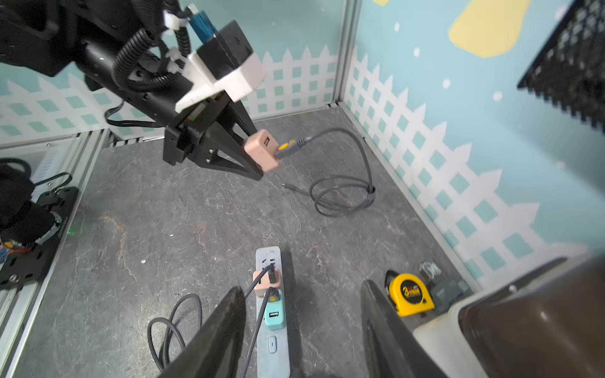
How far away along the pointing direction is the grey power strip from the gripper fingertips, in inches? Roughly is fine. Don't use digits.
Four inches.
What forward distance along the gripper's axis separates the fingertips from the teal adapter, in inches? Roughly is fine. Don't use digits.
Five inches.
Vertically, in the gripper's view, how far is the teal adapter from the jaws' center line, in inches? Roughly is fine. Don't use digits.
Down eight inches.
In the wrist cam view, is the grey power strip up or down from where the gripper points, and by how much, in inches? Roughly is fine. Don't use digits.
Down ten inches.
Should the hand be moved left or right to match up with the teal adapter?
Left.
